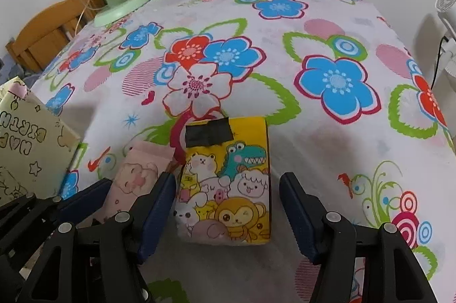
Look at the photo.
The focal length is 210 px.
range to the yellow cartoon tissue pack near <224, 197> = 0.10 m
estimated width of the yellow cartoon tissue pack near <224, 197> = 0.05 m
